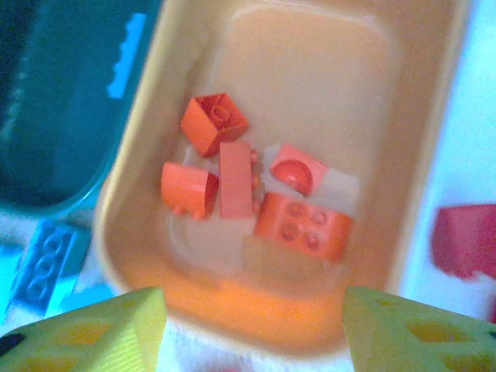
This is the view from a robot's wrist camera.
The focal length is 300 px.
Tell me if the red lego @ (463, 235) is further right than the fingers. -> yep
From the wrist cam's point of view, where is the dark teal tray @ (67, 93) relative to the gripper's aim, horizontally and vertically? -> 154 millimeters left and 33 millimeters up
In the direction the gripper is pointing, how far off is the dark teal tray? -> 192 millimeters
Would moving the gripper 98 millimeters in its pointing direction leave it still before the red lego @ (463, 235)? -> nope
